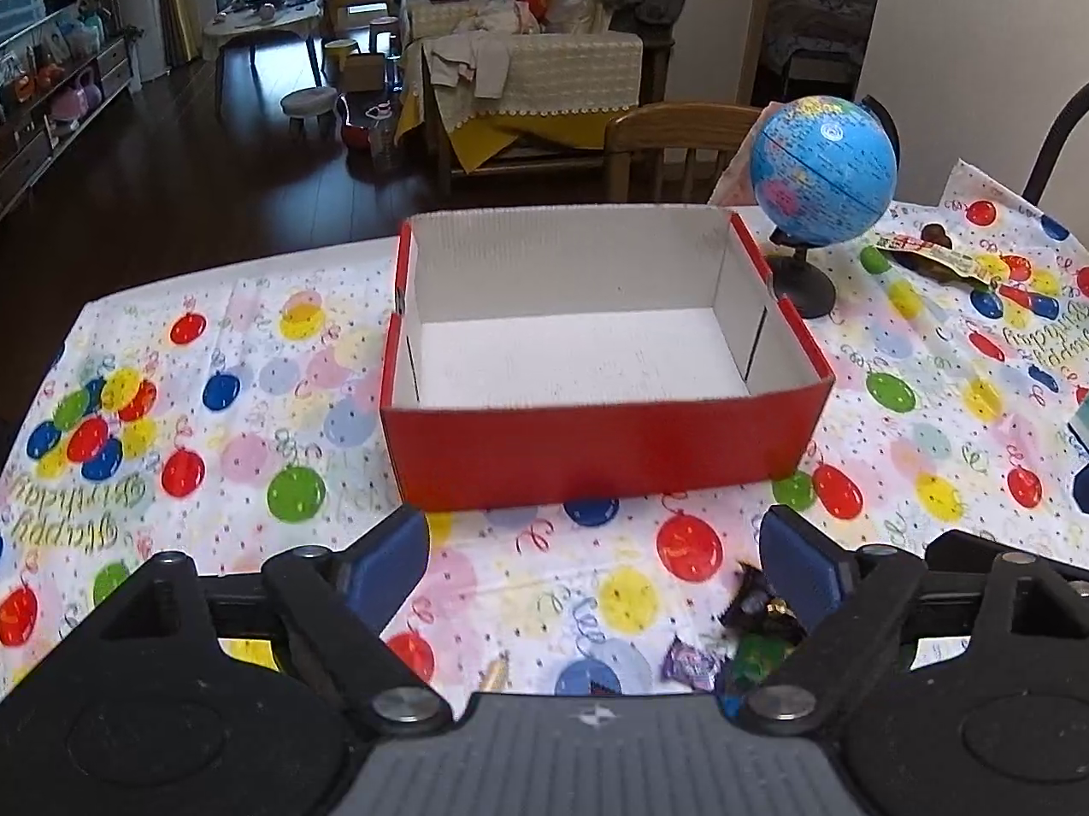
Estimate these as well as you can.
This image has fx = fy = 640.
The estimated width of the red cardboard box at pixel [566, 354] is 280 millimetres.
